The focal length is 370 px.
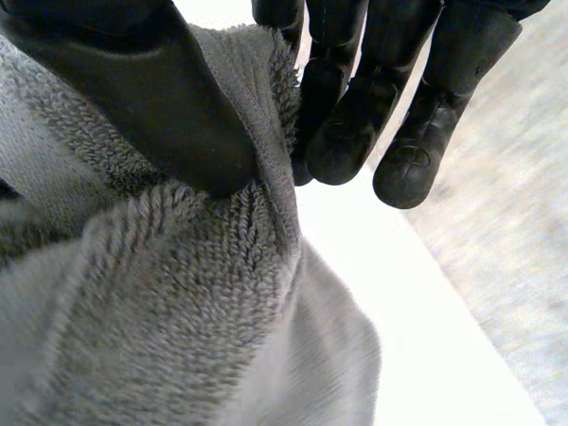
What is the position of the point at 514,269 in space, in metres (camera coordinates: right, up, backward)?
(0.310, -0.076, -0.498)

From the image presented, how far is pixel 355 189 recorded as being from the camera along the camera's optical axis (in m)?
0.517

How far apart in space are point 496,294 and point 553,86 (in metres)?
0.277

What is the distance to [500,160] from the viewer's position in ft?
1.599

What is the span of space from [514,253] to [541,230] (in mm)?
44

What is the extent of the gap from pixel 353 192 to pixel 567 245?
272 mm

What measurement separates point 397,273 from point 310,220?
145 mm

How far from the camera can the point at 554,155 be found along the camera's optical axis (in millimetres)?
454

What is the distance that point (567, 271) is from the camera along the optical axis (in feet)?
1.525

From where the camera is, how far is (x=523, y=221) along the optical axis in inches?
19.02

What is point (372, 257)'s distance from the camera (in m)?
0.444

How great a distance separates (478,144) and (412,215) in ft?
0.441

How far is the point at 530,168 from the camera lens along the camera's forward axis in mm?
469

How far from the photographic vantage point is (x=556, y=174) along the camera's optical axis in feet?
1.496

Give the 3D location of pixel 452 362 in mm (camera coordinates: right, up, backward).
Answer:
(195, -172, -428)

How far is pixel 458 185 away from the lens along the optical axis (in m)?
0.521

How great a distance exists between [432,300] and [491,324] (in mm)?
118

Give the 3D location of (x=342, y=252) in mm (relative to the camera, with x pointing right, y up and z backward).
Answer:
(63, -43, -406)
